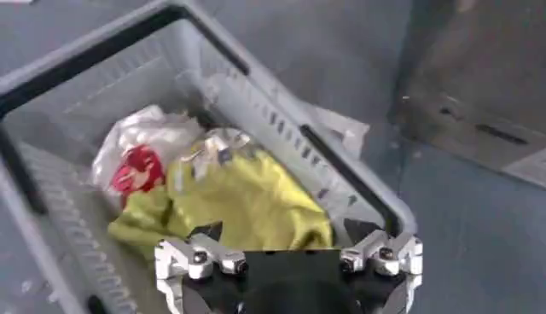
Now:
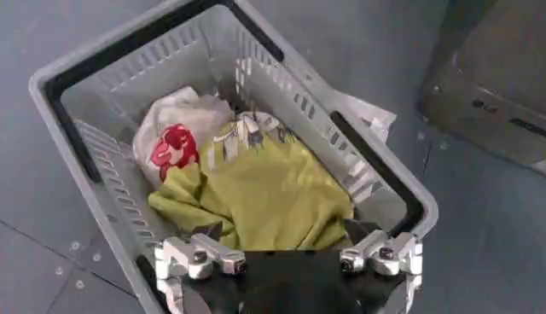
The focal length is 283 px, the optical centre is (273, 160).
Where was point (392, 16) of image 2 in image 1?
[359, 30]
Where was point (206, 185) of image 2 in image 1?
[173, 209]
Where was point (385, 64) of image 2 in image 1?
[354, 76]
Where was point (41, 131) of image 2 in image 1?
out of view
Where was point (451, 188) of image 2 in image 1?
[428, 197]
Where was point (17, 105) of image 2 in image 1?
out of view
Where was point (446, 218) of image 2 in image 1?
[425, 228]
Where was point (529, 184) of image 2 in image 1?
[500, 188]
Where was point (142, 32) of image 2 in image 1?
[97, 49]
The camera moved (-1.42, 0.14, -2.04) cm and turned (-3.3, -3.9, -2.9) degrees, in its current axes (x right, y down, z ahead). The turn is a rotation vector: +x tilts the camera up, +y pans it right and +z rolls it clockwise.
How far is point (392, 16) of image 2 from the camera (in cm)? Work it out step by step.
Match in image 1: (359, 30)
Lens distortion: small
Without the rotation = (359, 30) rotated by (3.3, 3.9, 2.9) degrees = (391, 11)
Shift in y = 11 - 16 = -5 px, too small to triangulate
Depth by eye: about 70.0 cm
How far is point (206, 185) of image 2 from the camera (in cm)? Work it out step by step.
Match in image 1: (173, 209)
Lens distortion: small
Without the rotation = (173, 209) rotated by (3.3, 3.9, 2.9) degrees = (193, 187)
Shift in x = 193 - 206 = -13 px
Pixels from centre = 193 - 273 = -80 px
Depth = (focal length * move right - pixels from centre * move ahead) / shift = (283 * (-1.42) - (-80) * (-2.04)) / (-13) = (-401.86 - 163.2) / (-13) = -565.06 / (-13) = 43.5 cm
